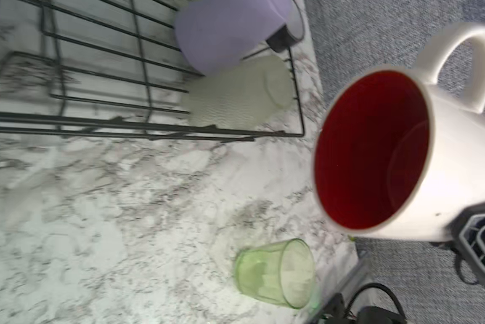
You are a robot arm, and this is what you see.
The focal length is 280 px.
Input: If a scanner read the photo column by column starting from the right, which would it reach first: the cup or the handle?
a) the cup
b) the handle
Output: b)
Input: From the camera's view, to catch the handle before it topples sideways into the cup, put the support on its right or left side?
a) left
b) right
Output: a)
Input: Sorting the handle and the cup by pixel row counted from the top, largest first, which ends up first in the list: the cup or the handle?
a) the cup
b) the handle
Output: a)
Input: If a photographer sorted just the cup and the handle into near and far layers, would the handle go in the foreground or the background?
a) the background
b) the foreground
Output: b)
